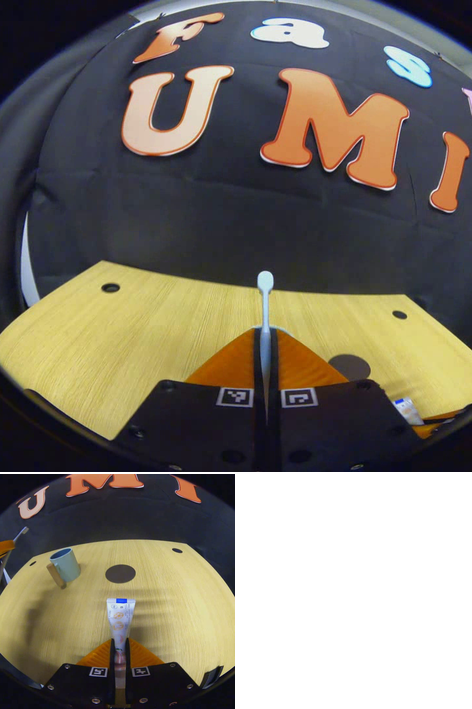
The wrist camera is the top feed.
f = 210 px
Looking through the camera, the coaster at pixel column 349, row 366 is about 299 millimeters away.
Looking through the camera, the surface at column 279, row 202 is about 508 millimeters away.
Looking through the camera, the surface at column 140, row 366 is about 279 millimeters away.
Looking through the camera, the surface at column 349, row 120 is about 392 millimeters away.
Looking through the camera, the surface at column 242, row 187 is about 505 millimeters away.
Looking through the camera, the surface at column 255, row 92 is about 404 millimeters away.
